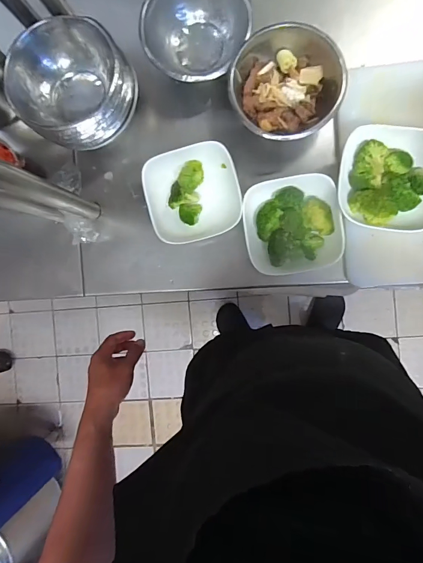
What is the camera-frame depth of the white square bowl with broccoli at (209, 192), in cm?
57.2
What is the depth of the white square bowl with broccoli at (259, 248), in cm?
56.3
